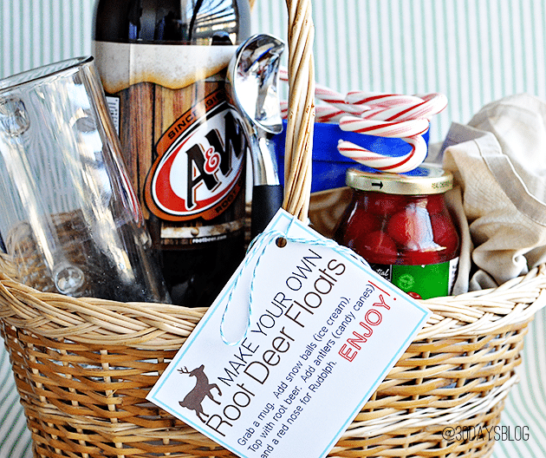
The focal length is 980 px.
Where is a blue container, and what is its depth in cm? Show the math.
Pixel: (334, 159)
Edge pixels: (276, 159), (427, 143)
Size in pixels = √((427 − 276)² + (159 − 143)²) = 152 px
True size ≈ 10.2 cm
Depth = focal length × true size ÷ size in pixels = 980 × 10.2 ÷ 152 = 65.8 cm
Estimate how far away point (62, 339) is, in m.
0.564
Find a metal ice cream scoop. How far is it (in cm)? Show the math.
Pixel: (259, 119)
Edge pixels: (254, 35), (263, 230)
Size in pixels = √((263 − 254)² + (230 − 35)²) = 195 px
True size ≈ 12.4 cm
Depth = focal length × true size ÷ size in pixels = 980 × 12.4 ÷ 195 = 62.3 cm
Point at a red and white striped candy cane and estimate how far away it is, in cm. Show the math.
Pixel: (407, 108)
Edge pixels: (360, 114), (446, 103)
Size in pixels = √((446 − 360)² + (114 − 103)²) = 87 px
True size ≈ 5.5 cm
Depth = focal length × true size ÷ size in pixels = 980 × 5.5 ÷ 87 = 62.0 cm
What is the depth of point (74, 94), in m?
0.576
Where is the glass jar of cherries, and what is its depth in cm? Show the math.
Pixel: (404, 228)
Edge pixels: (355, 167), (447, 294)
Size in pixels = √((447 − 355)² + (294 − 167)²) = 157 px
True size ≈ 9.5 cm
Depth = focal length × true size ÷ size in pixels = 980 × 9.5 ÷ 157 = 59.3 cm
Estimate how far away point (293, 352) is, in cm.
55.1
